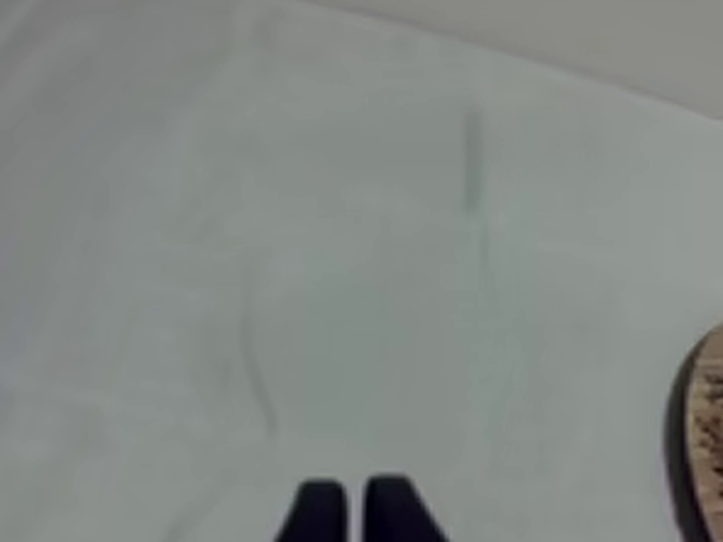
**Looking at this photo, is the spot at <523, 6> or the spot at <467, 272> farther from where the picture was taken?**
The spot at <523, 6>.

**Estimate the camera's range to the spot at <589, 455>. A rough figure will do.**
38 cm.

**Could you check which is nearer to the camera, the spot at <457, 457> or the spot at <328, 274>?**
The spot at <457, 457>.

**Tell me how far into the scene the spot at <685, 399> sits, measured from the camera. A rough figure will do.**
41 cm.

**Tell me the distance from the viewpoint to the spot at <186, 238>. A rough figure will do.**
43 cm.

